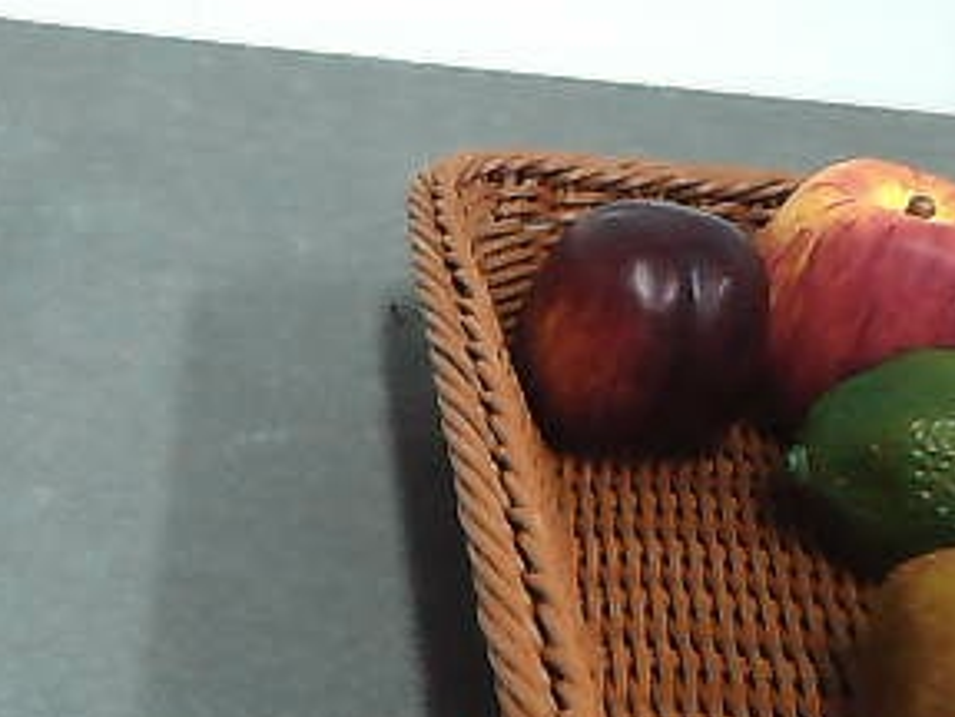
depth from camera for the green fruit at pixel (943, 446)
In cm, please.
32.9 cm
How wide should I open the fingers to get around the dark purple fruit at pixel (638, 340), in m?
0.060 m
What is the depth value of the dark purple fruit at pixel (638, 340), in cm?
36.7 cm
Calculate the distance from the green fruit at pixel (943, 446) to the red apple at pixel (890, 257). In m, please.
0.061 m
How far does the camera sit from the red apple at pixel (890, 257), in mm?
368 mm
